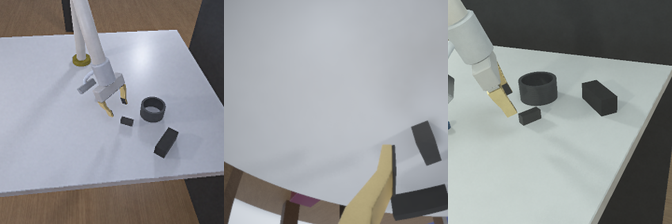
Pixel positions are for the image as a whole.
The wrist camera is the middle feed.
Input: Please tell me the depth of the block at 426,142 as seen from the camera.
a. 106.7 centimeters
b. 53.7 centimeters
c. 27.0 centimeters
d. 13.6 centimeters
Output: d.
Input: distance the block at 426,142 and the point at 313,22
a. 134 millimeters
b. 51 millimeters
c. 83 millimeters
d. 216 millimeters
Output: a.
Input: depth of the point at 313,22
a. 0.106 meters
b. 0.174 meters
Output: a.
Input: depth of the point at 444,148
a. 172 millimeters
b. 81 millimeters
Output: a.
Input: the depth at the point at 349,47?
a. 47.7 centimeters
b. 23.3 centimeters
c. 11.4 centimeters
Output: c.
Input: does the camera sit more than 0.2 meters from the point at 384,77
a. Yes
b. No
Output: b.
